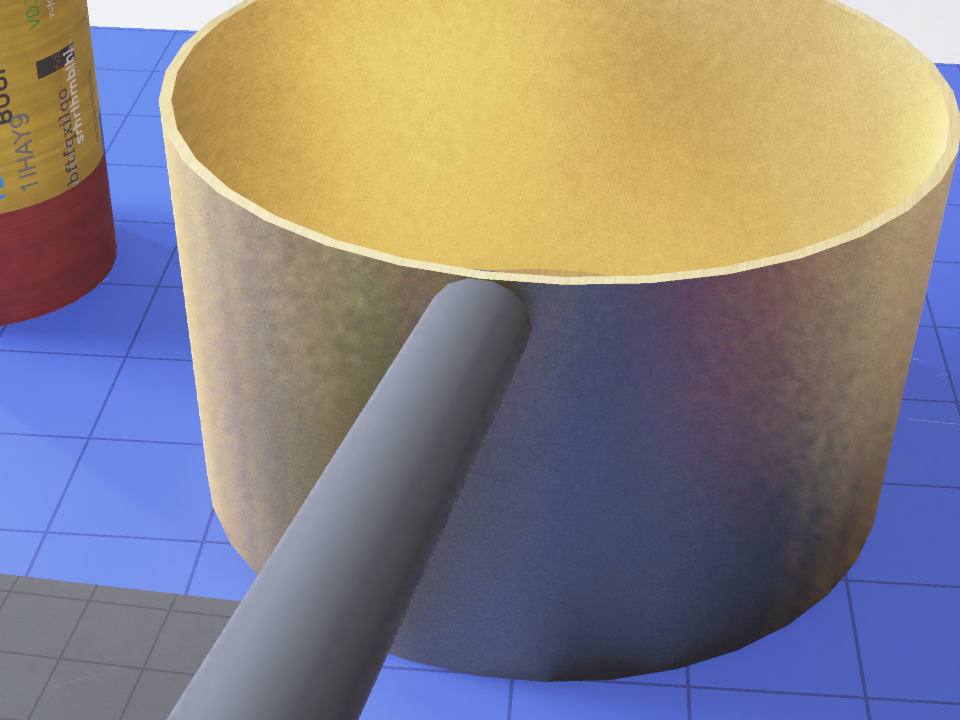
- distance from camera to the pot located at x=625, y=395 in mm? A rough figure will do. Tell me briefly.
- 354 mm, roughly.
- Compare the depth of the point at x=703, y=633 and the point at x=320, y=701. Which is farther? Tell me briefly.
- Looks like the point at x=703, y=633.
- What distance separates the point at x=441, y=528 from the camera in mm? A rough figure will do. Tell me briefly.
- About 264 mm.
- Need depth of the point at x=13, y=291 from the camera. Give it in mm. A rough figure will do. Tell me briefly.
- Approximately 528 mm.
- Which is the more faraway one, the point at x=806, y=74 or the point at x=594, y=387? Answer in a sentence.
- The point at x=806, y=74 is further away.
